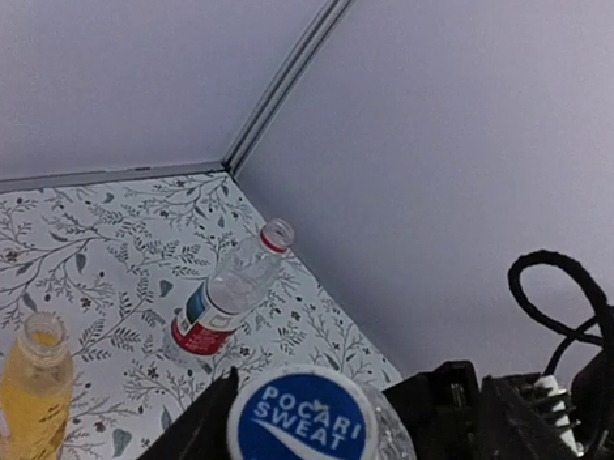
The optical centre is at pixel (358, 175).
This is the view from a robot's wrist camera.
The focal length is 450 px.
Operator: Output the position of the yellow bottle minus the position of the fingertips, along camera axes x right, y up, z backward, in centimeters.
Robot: (-18.9, -6.8, -10.5)
